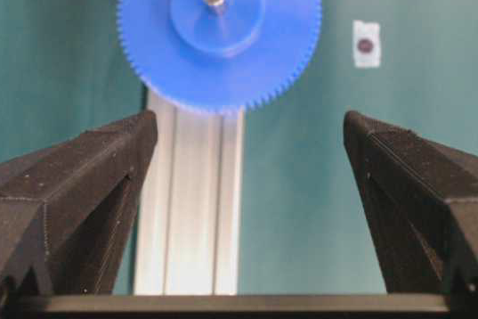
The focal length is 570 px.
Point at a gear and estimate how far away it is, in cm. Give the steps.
Pixel: (219, 20)
Edges: (118, 16), (320, 16)
Size in pixels = 320 - 118 = 202 px
Real size ≈ 12.0 cm
Depth = focal length · real size / size in pixels = 570 · 12.0 / 202 = 33.9 cm
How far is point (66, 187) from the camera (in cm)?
9.9
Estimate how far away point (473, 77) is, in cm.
37.5
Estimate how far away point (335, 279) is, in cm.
34.6
